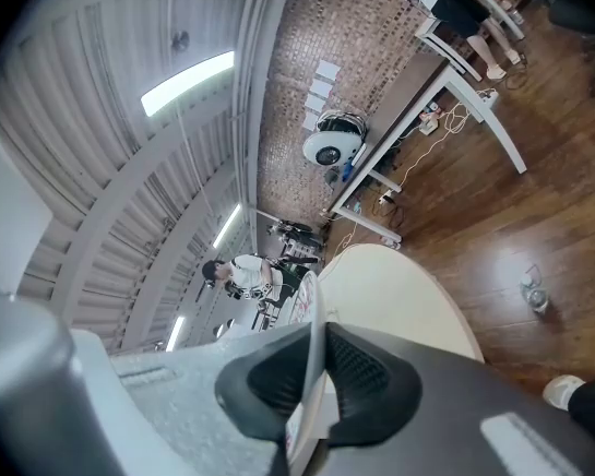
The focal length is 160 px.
Compare the depth of pixel (286, 198) and pixel (473, 244). Which is farther?
[A] pixel (286, 198) [B] pixel (473, 244)
-> [A]
For pixel (266, 188) and pixel (218, 156), whose distance to the camera is larger?
[A] pixel (218, 156) [B] pixel (266, 188)
-> [B]
Along the viewing direction, how far away is pixel (176, 219)?
[A] 2.64 m [B] 20.74 m [C] 5.24 m [D] 10.43 m
-> [A]
Is pixel (403, 223) less than 3 m away from where the picture was taken?
[A] No [B] Yes
-> [B]
How much distance lies between pixel (266, 188) and pixel (444, 187), point to point?
[A] 6.66 m [B] 2.27 m [C] 3.89 m
-> [C]
Estimate depth: pixel (444, 187).
[A] 0.60 m [B] 0.96 m
-> [B]
Measure the straight-line distance from pixel (176, 219) to pixel (403, 223).
[A] 6.12 m [B] 3.38 m [C] 1.87 m
-> [B]
